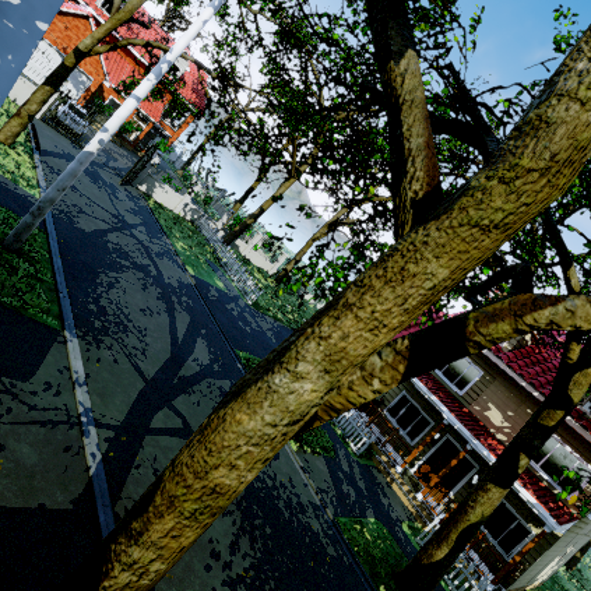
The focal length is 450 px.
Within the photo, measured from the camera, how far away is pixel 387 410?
69.2 ft

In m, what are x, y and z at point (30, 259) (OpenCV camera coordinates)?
(-6.41, -0.92, 10.71)

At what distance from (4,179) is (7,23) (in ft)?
41.7

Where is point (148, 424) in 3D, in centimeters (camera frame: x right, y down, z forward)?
(-299, 258, 933)

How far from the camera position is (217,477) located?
3143 mm

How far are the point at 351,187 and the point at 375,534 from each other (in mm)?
26372

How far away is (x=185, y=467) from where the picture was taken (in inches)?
126

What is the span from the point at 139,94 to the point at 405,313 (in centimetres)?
909

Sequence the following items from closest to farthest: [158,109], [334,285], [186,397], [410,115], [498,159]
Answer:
1. [498,159]
2. [410,115]
3. [334,285]
4. [186,397]
5. [158,109]

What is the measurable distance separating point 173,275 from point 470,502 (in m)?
13.0

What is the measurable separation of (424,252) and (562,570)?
35258mm

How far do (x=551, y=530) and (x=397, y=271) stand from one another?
15.7 metres

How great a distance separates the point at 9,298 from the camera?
28.3 feet

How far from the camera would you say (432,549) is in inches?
458

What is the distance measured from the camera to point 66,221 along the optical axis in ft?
47.3

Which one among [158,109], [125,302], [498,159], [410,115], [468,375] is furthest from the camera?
[158,109]

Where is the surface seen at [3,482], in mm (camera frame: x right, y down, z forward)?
(-3738, 2367, 5903)

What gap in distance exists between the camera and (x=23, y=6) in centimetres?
278

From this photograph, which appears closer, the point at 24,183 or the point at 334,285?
the point at 334,285

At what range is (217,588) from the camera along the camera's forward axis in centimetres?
738

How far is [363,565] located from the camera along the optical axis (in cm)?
1143

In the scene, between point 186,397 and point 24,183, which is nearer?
point 186,397

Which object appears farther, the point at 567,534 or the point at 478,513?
the point at 567,534
